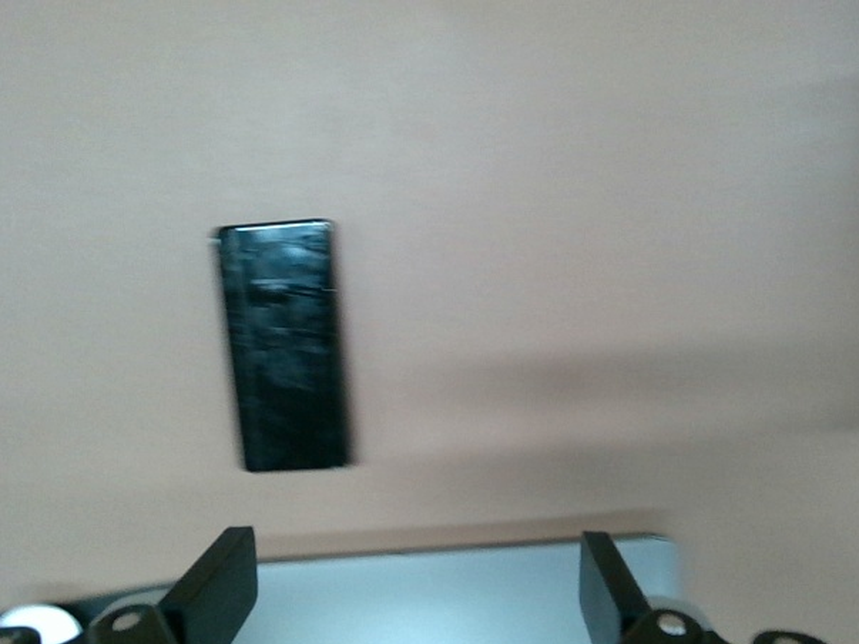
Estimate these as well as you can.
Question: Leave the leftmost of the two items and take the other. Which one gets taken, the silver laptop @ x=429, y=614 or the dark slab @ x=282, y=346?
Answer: The silver laptop

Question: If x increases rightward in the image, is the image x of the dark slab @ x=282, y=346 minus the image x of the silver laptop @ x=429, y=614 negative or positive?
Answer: Negative

